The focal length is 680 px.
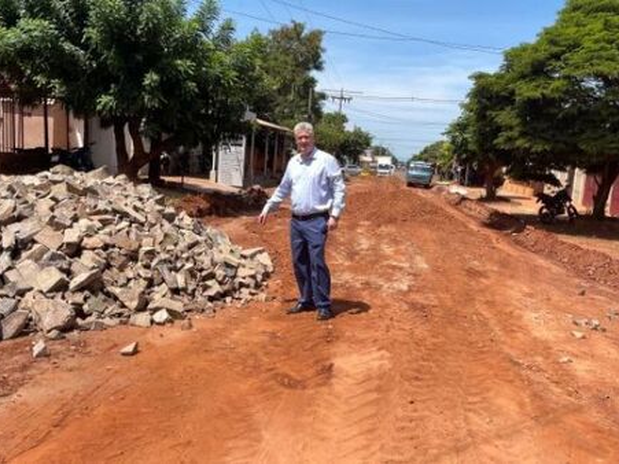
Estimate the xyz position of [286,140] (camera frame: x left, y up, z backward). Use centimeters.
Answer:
(143, 563, -4225)

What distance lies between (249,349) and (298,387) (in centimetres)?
97

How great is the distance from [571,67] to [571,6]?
4.14m

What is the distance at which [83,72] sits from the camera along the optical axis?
15.3 metres

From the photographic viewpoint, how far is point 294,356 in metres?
5.61

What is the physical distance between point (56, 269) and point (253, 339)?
1.91 meters

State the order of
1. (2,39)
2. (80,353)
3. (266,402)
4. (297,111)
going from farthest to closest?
(297,111), (2,39), (80,353), (266,402)

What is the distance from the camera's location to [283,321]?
21.7 ft

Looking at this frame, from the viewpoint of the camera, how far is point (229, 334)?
6.20m

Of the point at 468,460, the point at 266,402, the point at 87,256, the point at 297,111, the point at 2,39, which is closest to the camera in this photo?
the point at 468,460

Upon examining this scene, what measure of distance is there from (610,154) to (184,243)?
1202 cm

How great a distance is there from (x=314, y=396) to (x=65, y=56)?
489 inches

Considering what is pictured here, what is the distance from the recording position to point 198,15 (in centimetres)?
1626

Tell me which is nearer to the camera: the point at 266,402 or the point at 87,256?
the point at 266,402

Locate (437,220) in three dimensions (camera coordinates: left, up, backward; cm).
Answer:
(-335, 31, -1783)

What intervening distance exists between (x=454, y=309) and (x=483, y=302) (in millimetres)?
729

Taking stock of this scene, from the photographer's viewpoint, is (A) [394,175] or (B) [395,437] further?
(A) [394,175]

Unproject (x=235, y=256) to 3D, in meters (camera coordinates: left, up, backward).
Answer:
(0.89, -0.29, -8.29)

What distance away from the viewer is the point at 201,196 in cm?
1685

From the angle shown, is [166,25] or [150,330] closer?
[150,330]

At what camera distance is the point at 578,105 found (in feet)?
52.5

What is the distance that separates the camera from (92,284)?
641cm

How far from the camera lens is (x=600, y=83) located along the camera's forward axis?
16163 millimetres
